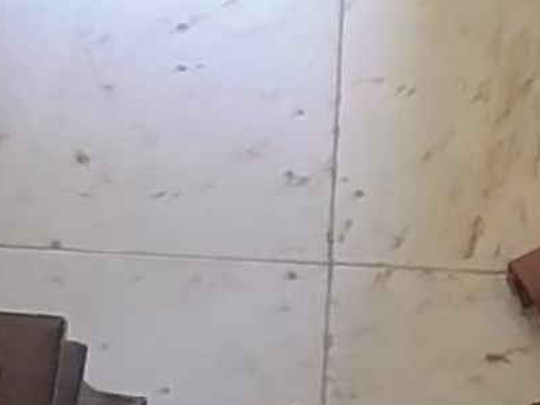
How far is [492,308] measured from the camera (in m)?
0.91

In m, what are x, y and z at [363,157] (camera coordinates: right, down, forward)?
(0.095, -0.046, 0.970)

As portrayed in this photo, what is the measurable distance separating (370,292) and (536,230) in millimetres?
178

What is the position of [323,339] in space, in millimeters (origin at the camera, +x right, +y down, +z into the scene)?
(50, 129, 909)

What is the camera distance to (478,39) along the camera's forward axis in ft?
3.28

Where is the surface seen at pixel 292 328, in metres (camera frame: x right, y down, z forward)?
(0.021, 0.119, 0.911)

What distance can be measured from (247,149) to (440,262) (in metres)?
0.23

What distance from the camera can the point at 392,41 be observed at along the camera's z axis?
101.2cm

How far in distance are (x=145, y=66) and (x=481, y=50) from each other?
35.5cm

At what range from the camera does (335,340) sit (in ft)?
2.98

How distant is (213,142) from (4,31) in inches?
10.53

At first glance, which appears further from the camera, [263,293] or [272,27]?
[272,27]

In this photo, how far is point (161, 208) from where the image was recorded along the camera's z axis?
0.96 m

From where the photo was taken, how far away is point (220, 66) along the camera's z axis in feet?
3.34

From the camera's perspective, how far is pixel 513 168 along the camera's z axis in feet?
3.17

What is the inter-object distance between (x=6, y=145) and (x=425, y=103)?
0.44m

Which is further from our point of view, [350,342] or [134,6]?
[134,6]

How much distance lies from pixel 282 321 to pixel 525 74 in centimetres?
36.1

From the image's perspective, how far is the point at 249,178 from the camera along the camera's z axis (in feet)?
3.17

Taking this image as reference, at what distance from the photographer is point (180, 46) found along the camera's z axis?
1.02 m

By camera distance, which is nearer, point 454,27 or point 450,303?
point 450,303
